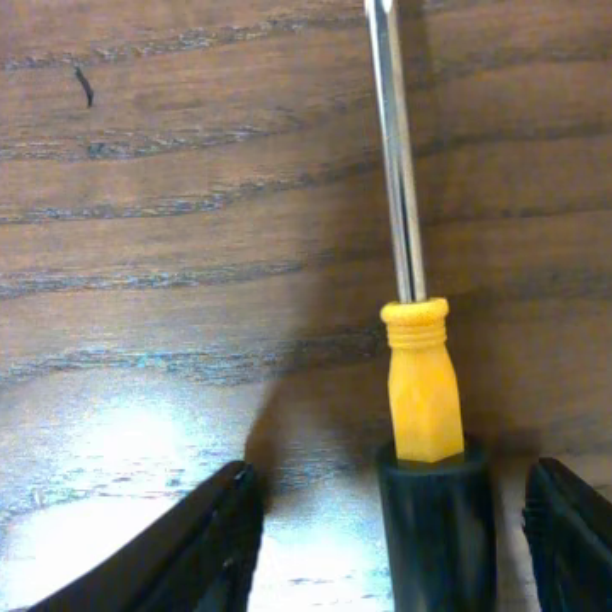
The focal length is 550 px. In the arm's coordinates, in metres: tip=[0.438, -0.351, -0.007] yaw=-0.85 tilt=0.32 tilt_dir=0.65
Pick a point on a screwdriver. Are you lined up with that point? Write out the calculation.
Screwdriver: pixel (432, 461)
Where the gripper would land: (383, 506)
Error right in the picture ~ 0.006 m
Error up in the picture ~ 0.012 m
Picture right, in the arm's axes = (cos(yaw), sin(yaw)) = (cos(-0.85), sin(-0.85)) = (0.660, -0.751)
Picture up, in the arm's axes = (-sin(yaw), cos(yaw)) = (0.751, 0.660)
Move = error right * picture right + error up * picture up = 0.006 * (0.660, -0.751) + 0.012 * (0.751, 0.660) = (0.013, 0.003) m
Goal = tip + move = (0.438, -0.351) + (0.013, 0.003) = (0.451, -0.348) m
Length of the move = sqrt(0.013**2 + 0.003**2) = 0.013 m
Lined up (within 0.02 m)? 0.013 < 0.02, so yes
